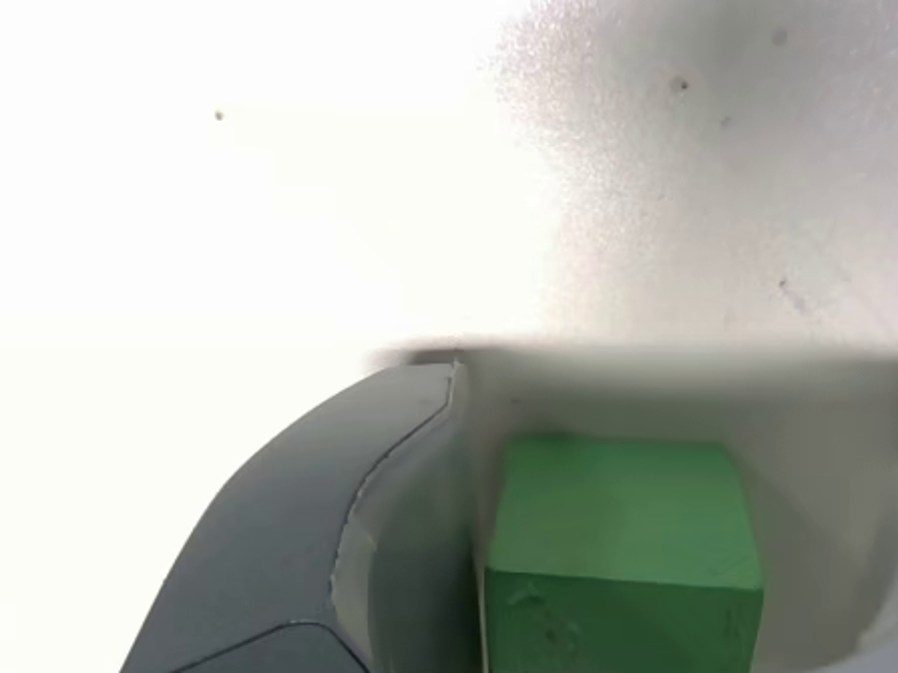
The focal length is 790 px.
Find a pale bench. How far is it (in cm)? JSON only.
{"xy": [123, 203], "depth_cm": 13.7}
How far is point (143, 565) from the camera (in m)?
0.182
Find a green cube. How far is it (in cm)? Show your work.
Location: (623, 559)
Opposite edges: (490, 555), (761, 567)
Size in pixels = √((761 - 490)² + (567 - 555)²) = 271 px
True size ≈ 3.9 cm
Distance from the camera = focal length · true size / size in pixels = 790 · 3.9 / 271 = 11.4 cm
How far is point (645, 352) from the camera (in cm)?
13.5
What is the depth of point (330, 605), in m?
0.076
